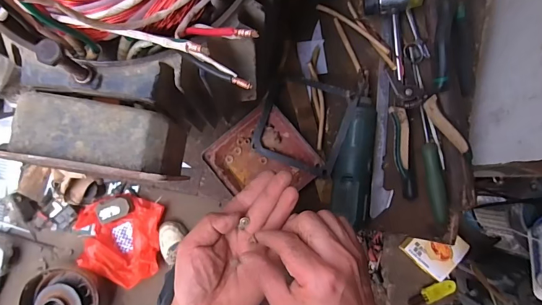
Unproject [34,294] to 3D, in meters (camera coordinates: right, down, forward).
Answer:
(-0.797, 0.477, 1.206)

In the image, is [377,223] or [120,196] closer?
[377,223]

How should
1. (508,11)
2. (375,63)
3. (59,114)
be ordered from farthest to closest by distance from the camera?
(508,11) → (375,63) → (59,114)

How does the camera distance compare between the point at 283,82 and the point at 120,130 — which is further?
the point at 283,82

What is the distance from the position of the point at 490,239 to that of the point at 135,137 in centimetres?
129.7

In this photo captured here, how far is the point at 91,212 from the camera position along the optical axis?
50.51 inches

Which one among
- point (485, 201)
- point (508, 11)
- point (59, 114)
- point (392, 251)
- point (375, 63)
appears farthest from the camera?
point (392, 251)

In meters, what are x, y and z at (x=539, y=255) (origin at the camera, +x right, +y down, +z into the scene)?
(0.666, 0.254, 0.885)

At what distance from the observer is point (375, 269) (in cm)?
128.0

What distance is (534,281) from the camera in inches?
34.80

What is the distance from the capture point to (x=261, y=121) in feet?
1.623

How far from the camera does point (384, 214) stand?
493 millimetres

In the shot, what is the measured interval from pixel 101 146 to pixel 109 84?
0.140 feet

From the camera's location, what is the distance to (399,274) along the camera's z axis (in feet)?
4.126

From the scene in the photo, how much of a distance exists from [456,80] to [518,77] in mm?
146

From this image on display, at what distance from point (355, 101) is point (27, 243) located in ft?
4.470

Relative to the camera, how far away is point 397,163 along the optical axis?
458mm

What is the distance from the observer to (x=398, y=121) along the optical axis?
0.473m

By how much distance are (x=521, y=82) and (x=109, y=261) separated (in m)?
1.289

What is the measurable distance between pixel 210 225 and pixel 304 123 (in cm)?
22.5

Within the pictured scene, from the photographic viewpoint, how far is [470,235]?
1.235m

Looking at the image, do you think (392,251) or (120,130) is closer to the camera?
(120,130)

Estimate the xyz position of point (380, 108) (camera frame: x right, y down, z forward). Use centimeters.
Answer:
(15.7, -6.3, 51.3)
